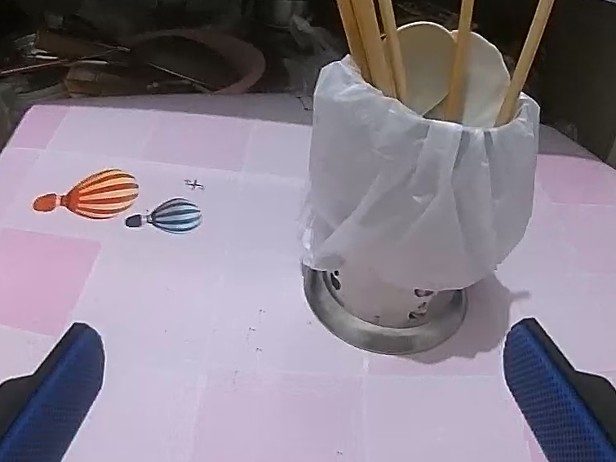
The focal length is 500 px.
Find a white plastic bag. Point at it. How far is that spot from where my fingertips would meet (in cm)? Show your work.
Where the fingertips would meet: pixel (304, 320), depth ≈ 13.1 cm
White plastic bag: pixel (422, 202), depth ≈ 23.9 cm
Ahead = object depth − fingertip depth = 23.9 − 13.1 = 10.8 cm
Right of the fingertips ≈ 5.7 cm
Down from the fingertips ≈ -2.8 cm
Distance = √(ahead² + right² + down²) = √(10.8² + 5.7² + (-2.8)²) = 12.5 cm
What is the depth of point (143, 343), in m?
0.30
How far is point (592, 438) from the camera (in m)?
0.07
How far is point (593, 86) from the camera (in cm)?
59.9
